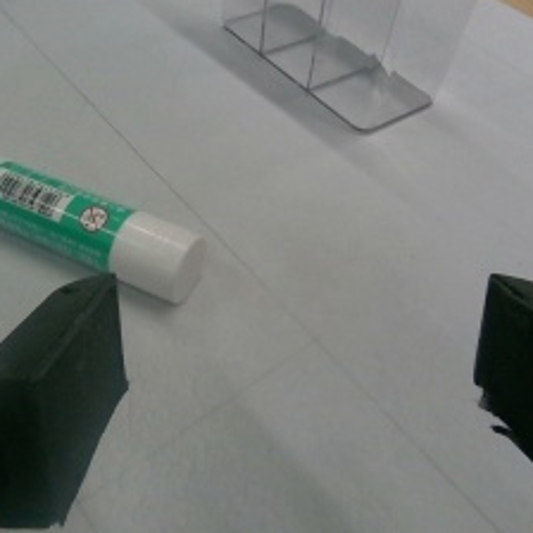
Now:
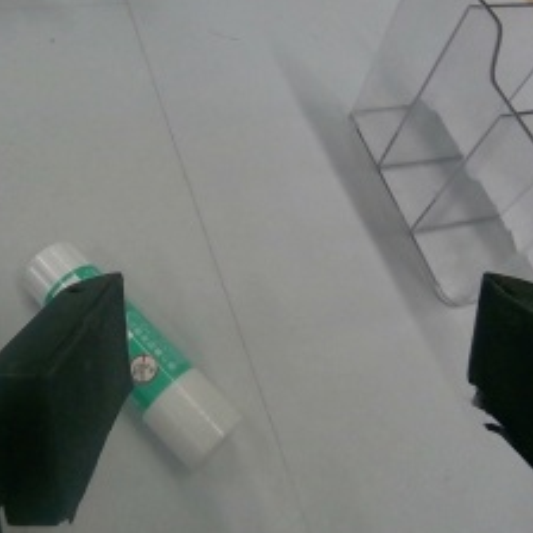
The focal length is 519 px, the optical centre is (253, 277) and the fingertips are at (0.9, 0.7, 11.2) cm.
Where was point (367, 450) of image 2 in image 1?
[334, 254]
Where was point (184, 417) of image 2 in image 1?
[145, 247]
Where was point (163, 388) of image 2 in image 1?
[117, 228]
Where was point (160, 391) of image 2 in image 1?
[115, 231]
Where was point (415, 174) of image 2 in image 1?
[296, 52]
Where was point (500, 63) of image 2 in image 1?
out of view
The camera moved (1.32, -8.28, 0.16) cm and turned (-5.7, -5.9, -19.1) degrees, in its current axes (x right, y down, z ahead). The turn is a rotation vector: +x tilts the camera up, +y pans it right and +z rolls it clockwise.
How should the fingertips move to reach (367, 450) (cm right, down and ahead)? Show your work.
Same point in image 1: (334, 254)
Lens distortion: small
Corrected for the turn = (334, 254) rotated by (5.7, 5.9, 19.1) degrees = (402, 239)
Shift in y = 239 - 450 = -211 px
Pixels from centre = 239 - 277 = -38 px
Depth = (focal length * move down - pixels from centre * move ahead) / shift = (519 * (-8.28) - (-38) * 0.16) / (-211) = (-4297.32 - (-6.08)) / (-211) = -4291.24 / (-211) = 20.3 cm
Right of the camera = (x - centre x) * depth / focal length = (367 - 253) * 20.3 / 519 = 4.5 cm
Down from the camera = (y - centre y) * depth / focal length = (450 - 277) * 20.3 / 519 = 6.8 cm
From the fingertips = (right, down, depth) - fingertips = (4.5, 6.8, 20.3) - (0.9, 0.7, 11.2) = (3.6, 6.1, 9.1) cm
Between the fingers? no
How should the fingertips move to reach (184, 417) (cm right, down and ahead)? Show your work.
Same point in image 1: (145, 247)
Lens distortion: small
Corrected for the turn = (145, 247) rotated by (5.7, 5.9, 19.1) degrees = (222, 171)
Shift in y = 171 - 417 = -246 px
Pixels from centre = 171 - 277 = -106 px
Depth = (focal length * move down - pixels from centre * move ahead) / shift = (519 * (-8.28) - (-106) * 0.16) / (-246) = (-4297.32 - (-16.96)) / (-246) = -4280.36 / (-246) = 17.4 cm
Right of the camera = (x - centre x) * depth / focal length = (184 - 253) * 17.4 / 519 = -2.3 cm
Down from the camera = (y - centre y) * depth / focal length = (417 - 277) * 17.4 / 519 = 4.7 cm
From the fingertips = (right, down, depth) - fingertips = (-2.3, 4.7, 17.4) - (0.9, 0.7, 11.2) = (-3.2, 4.0, 6.2) cm
Between the fingers? no
